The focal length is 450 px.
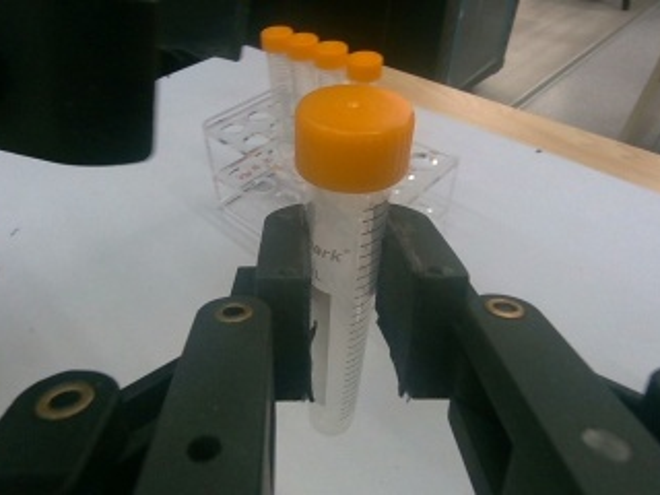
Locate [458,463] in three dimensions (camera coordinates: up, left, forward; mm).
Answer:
(-103, -61, 216)

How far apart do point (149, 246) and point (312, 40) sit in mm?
182

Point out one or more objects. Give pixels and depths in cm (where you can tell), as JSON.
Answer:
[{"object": "clear rack", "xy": [250, 155]}, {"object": "clear tube", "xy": [343, 310]}, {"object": "white table", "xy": [29, 279], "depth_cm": 29.7}]

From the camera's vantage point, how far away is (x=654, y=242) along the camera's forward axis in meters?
0.326

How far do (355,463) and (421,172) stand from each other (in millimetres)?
160

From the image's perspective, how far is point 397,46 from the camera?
1.450m

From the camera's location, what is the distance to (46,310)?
10.97 inches

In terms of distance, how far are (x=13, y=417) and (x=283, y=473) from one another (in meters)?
0.185

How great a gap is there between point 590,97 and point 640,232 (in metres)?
1.977

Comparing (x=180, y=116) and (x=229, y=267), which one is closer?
(x=229, y=267)

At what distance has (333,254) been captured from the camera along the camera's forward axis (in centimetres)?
8.2

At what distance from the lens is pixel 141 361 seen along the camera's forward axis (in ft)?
0.830

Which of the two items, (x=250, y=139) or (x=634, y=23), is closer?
(x=250, y=139)

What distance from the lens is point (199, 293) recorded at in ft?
0.953

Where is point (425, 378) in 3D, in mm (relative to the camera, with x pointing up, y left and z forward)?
(-23, -17, 79)

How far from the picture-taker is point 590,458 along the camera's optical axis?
0.044 metres

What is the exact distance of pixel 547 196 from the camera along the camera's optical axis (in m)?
0.363

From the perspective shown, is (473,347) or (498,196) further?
(498,196)
